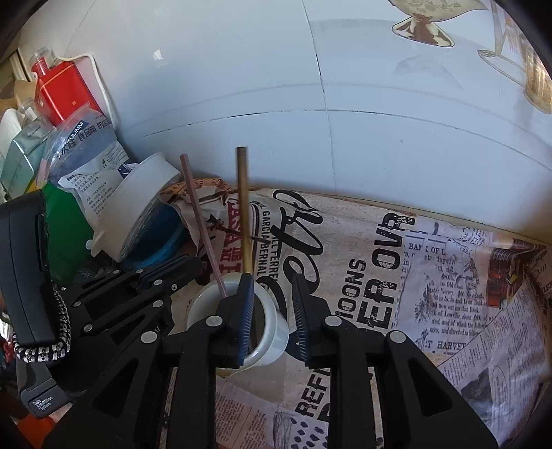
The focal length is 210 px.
The distance between the lens and the surface at (189,250) is thirty-two centimetres.
The distance between the lens and the surface at (195,287) is thirty-one centimetres.
The distance between the lens and the surface at (451,233) is nineteen centimetres.
The distance between the lens and the surface at (231,49) is sixteen centimetres.
The distance between the lens and the surface at (235,390) is twenty-one centimetres.
The distance between the lens and the surface at (401,170) is twenty centimetres.
Taking depth into account, the surface at (451,233) and the surface at (189,250) are thirty-eight centimetres apart.
The depth of the surface at (423,199) is twenty-two centimetres.
